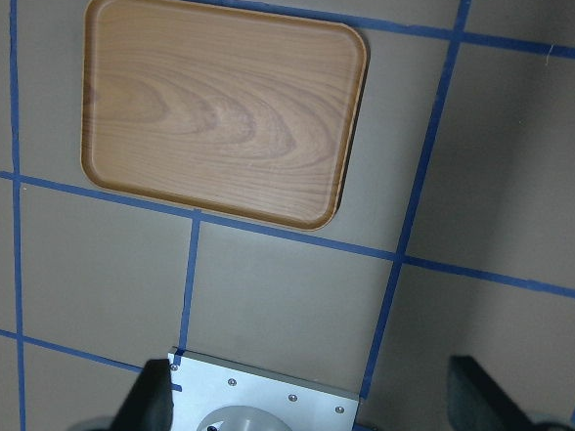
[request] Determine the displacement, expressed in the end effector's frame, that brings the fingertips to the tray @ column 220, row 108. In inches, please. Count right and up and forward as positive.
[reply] [-2.7, 5.0, 13.9]
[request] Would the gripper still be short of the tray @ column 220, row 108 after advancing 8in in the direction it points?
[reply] Yes
